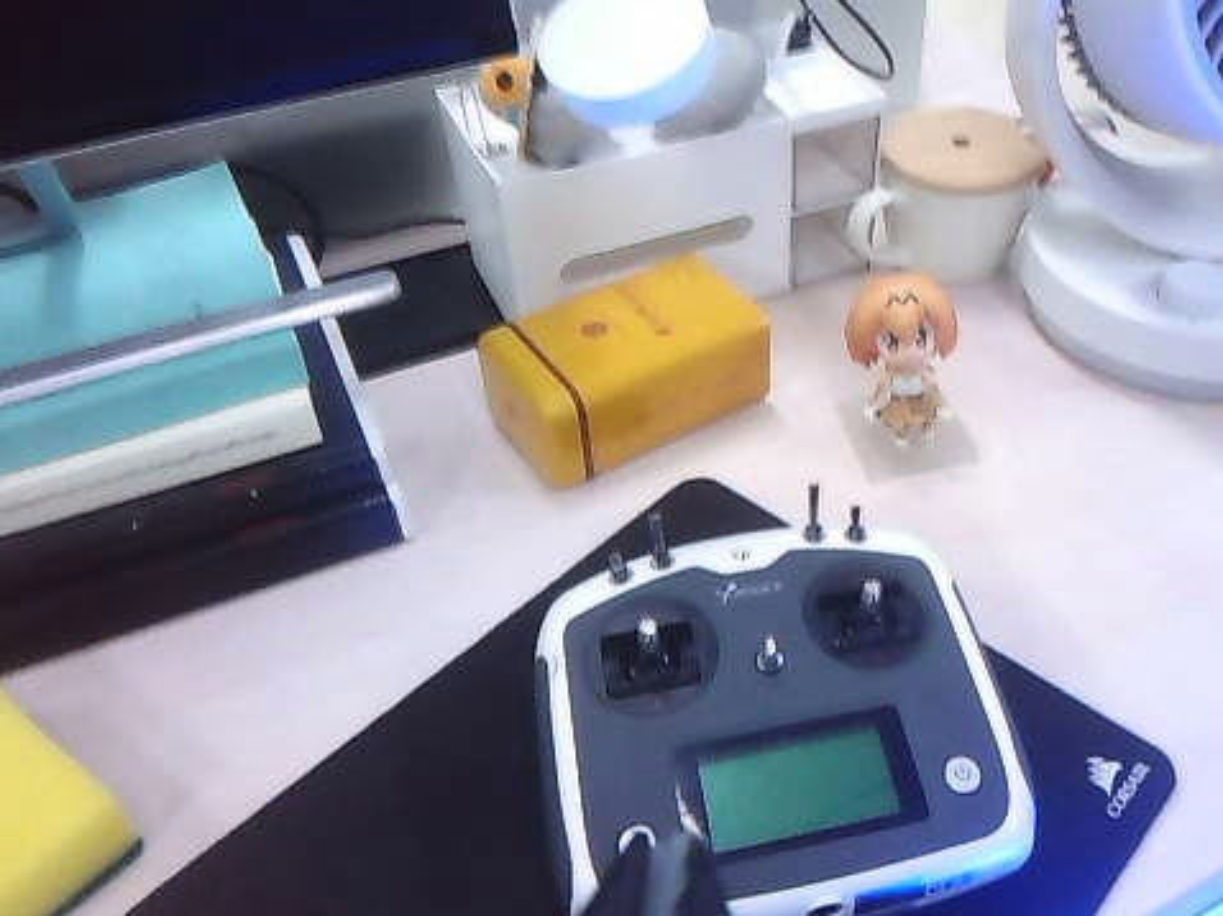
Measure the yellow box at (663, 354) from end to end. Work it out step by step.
Real size ≈ 15.1 cm
Edges: (498, 421), (764, 314)
Size in the image = √((764 - 498)² + (421 - 314)²) = 287 px
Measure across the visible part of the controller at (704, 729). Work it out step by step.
Real size ≈ 17.0 cm
Edges: (544, 758), (990, 679)
Size in the image = √((990 - 544)² + (758 - 679)²) = 453 px
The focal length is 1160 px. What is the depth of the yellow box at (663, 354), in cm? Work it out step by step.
Depth = focal length × real size / size in the image = 1160 × 15.1 / 287 = 61.0 cm
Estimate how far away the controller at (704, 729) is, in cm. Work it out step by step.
Depth = focal length × real size / size in the image = 1160 × 17.0 / 453 = 43.5 cm
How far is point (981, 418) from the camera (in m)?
0.65
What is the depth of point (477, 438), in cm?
63.1
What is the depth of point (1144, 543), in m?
0.57
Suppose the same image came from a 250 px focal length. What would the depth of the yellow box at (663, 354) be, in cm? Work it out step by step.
Depth = focal length × real size / size in the image = 250 × 15.1 / 287 = 13.2 cm
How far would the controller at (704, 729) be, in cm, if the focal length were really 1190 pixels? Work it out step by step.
Depth = focal length × real size / size in the image = 1190 × 17.0 / 453 = 44.7 cm
